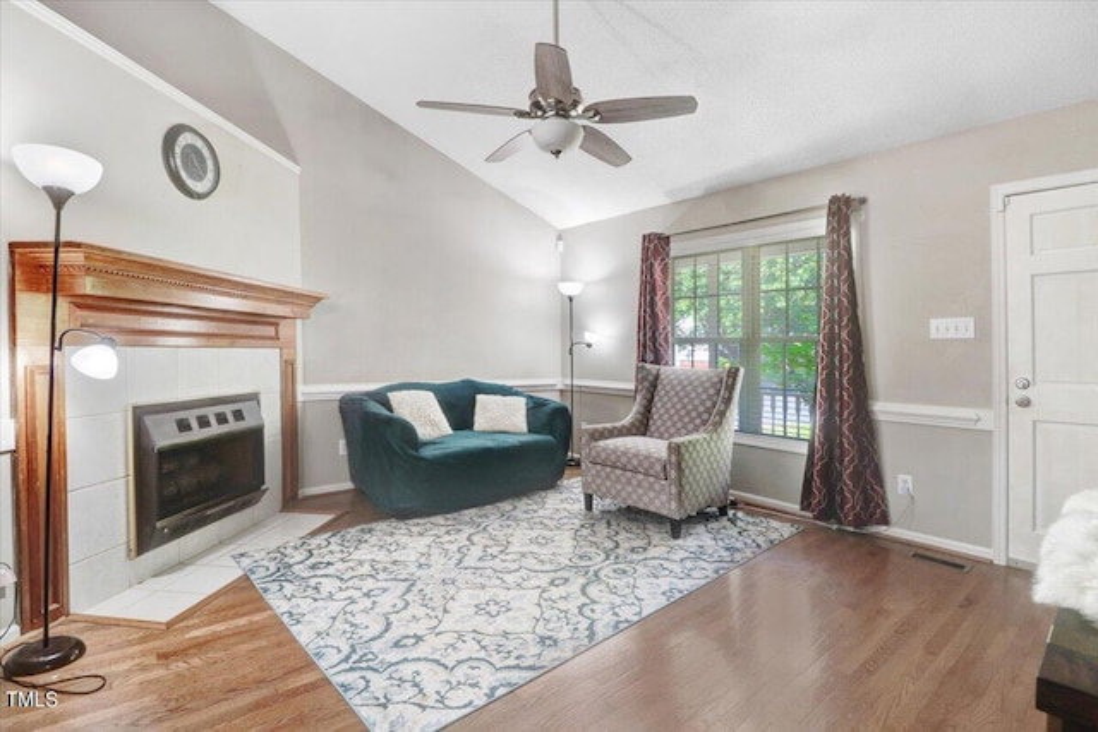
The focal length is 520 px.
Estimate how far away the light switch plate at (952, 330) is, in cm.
290.6
